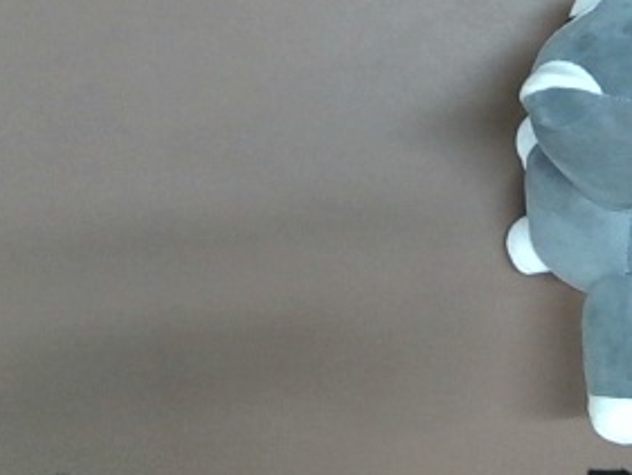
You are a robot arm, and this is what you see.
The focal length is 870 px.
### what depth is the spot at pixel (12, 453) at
Around 25 inches

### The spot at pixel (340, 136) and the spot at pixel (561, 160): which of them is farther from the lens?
The spot at pixel (340, 136)

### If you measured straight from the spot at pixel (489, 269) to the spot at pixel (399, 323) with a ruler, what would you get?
Around 3 inches

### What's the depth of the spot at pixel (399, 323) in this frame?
Around 24 inches

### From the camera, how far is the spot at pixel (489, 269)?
Around 24 inches

